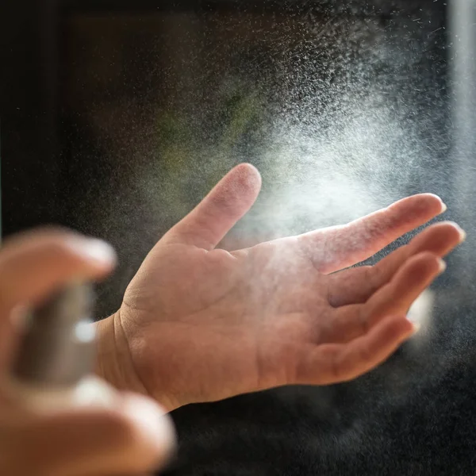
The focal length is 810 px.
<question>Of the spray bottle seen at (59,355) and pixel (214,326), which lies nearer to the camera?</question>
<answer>spray bottle seen at (59,355)</answer>
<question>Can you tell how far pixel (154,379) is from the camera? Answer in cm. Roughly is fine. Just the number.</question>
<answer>40</answer>
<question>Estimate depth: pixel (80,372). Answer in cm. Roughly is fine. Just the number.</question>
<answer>27</answer>
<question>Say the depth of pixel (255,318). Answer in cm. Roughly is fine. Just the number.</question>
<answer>40</answer>
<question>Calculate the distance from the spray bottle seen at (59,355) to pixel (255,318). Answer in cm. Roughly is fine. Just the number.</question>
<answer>14</answer>
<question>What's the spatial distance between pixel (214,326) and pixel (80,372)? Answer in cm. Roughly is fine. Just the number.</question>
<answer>13</answer>
